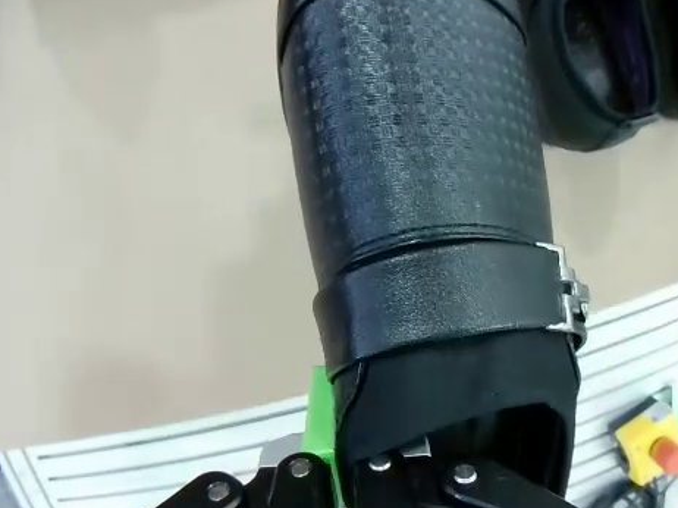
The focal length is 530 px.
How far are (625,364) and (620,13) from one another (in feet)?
1.426

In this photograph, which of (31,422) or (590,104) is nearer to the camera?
(590,104)

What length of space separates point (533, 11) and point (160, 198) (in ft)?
0.892

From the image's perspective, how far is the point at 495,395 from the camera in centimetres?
10.4

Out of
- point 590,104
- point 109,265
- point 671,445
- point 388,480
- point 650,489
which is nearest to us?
point 388,480

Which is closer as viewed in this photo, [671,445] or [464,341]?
[464,341]

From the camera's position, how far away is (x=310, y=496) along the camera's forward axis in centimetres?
9.6

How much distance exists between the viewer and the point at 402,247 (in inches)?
4.46

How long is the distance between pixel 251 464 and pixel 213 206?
0.319m

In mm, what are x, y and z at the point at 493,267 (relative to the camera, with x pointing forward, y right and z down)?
(110, 33, 3)

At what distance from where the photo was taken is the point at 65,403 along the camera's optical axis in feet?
1.196

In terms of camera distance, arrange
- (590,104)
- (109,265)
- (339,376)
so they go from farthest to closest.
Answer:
1. (109,265)
2. (590,104)
3. (339,376)

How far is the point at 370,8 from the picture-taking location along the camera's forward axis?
0.396 feet

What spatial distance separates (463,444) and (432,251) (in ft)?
0.175

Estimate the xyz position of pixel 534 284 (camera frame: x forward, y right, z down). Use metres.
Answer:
(0.113, 0.043, 0.007)

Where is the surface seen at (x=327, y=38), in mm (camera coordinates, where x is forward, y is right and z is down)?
(125, -3, -53)

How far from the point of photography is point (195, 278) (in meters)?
0.360

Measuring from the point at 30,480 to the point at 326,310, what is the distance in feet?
1.947

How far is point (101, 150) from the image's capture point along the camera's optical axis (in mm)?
337

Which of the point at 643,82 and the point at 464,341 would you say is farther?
the point at 643,82

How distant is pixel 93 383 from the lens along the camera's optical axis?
36.5 cm

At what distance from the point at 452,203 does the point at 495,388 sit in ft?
0.133

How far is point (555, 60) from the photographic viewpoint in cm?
28.9
